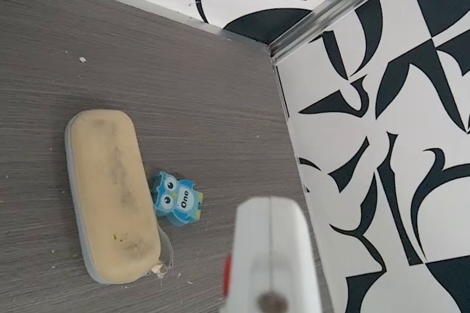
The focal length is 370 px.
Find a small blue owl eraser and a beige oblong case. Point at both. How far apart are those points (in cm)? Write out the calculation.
Small blue owl eraser: pixel (176, 199), depth ≈ 47.2 cm
Beige oblong case: pixel (104, 158), depth ≈ 39.6 cm
Difference across the image ≈ 8.2 cm
Depth difference = 47.2 − 39.6 = 7.6 cm
Total distance = √(difference across the image² + depth difference²) = √(8.2² + 7.6²) = 11.2 cm
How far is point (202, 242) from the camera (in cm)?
49.8
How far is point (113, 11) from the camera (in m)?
0.533
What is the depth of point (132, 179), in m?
0.410
